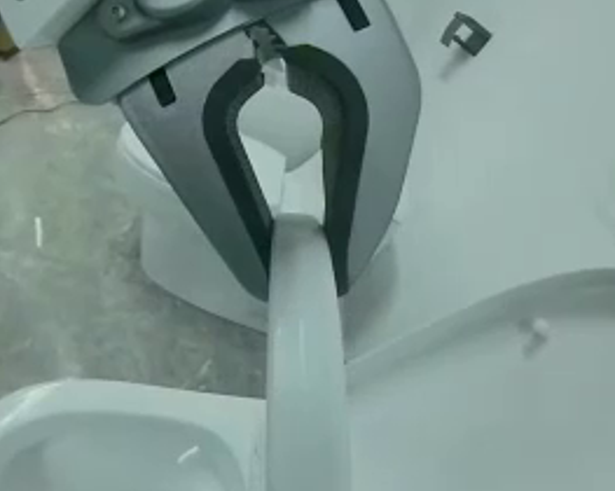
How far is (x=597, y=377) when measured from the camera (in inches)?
10.01

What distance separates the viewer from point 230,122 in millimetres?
128

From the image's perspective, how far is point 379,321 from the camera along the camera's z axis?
999mm

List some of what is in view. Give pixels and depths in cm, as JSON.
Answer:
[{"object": "seat", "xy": [302, 424], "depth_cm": 9.2}]

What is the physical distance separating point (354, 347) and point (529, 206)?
0.639 metres

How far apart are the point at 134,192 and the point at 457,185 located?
0.844 m

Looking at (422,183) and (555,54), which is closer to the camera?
(555,54)

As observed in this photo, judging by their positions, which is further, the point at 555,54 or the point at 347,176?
the point at 555,54

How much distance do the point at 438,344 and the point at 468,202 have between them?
0.596 metres

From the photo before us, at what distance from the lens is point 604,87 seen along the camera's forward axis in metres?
0.618

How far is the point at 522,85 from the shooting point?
883 millimetres

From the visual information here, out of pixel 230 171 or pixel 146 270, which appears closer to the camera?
pixel 230 171

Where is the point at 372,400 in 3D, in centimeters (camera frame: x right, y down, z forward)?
(9.4, 21.6, 45.7)

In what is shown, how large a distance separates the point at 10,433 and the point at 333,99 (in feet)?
1.697

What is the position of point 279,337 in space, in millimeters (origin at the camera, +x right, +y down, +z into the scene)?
(-9, 29, 110)

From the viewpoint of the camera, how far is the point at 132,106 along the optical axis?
0.364 ft

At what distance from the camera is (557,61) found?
78.7 cm

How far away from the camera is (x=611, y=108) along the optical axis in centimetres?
58.4
